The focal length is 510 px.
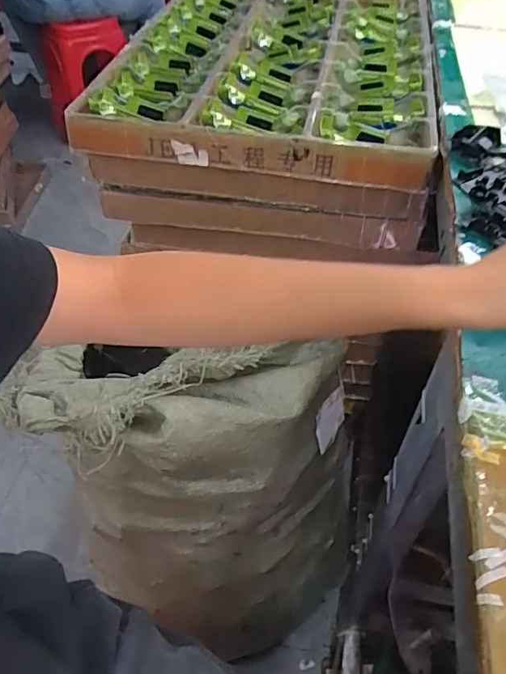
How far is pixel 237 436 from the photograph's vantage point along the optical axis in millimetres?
586

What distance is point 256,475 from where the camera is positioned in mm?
637

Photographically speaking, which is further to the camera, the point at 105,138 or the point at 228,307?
the point at 105,138

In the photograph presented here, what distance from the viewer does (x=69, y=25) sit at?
182.3 centimetres

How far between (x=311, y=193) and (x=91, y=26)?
5.191 ft

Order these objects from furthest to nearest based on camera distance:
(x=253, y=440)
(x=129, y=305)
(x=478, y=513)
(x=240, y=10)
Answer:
1. (x=240, y=10)
2. (x=253, y=440)
3. (x=129, y=305)
4. (x=478, y=513)

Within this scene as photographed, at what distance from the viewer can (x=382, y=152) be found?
0.618m

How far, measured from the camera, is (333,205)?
677mm

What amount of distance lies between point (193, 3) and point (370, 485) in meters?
0.956

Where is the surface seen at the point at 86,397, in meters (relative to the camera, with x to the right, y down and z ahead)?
(-0.192, 0.071, 0.579)

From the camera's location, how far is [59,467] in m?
1.156

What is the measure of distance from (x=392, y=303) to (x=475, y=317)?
4.7 cm

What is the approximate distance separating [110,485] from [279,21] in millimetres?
846

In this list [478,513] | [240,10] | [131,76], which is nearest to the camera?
[478,513]

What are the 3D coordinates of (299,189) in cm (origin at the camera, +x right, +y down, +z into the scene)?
(5.9, -18.8, 67.0)

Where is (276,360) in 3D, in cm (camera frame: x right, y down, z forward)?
(3.3, 3.5, 71.9)

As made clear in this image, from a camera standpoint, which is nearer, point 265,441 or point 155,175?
point 265,441

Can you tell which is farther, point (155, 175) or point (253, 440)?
point (155, 175)

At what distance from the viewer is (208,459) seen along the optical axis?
58.4 cm

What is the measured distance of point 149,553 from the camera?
2.246ft

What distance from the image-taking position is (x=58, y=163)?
207.7 centimetres

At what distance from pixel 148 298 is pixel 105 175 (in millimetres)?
455

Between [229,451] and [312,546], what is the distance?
268mm
